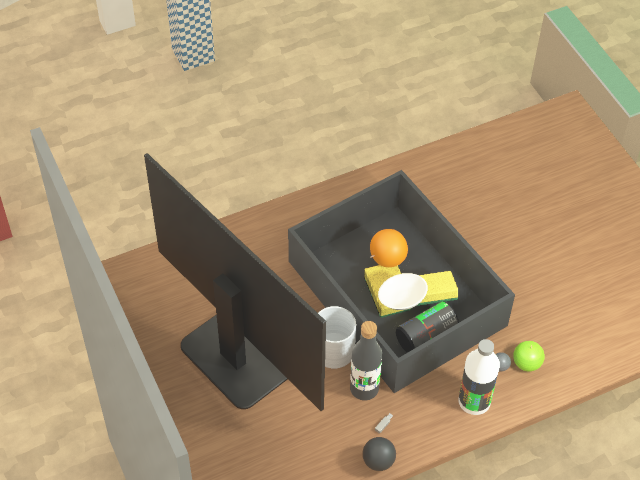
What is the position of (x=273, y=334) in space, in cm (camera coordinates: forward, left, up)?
(247.6, 8.9, -18.1)

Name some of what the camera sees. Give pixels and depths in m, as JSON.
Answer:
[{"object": "sponge", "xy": [439, 288], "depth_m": 2.727}]

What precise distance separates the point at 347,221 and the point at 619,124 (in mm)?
1309

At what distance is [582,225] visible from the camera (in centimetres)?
292.9

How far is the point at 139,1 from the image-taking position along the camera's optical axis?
14.748 ft

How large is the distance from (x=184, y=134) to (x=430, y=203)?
4.948ft

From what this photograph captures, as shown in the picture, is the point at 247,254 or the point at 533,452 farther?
the point at 533,452

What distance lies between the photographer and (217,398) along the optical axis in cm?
265.4

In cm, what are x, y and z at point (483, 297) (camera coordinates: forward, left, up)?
(278.4, -35.2, -12.4)

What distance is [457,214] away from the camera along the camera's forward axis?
9.660ft

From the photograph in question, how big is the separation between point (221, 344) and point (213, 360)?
5.0 centimetres

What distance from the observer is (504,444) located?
11.449 ft

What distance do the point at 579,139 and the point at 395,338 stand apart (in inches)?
28.61

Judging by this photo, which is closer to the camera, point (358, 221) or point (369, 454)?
point (369, 454)

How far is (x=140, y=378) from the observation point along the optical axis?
2.155m

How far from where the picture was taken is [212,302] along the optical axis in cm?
264.8

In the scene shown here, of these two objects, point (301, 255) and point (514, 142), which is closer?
point (301, 255)

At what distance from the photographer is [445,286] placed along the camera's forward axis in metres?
2.731
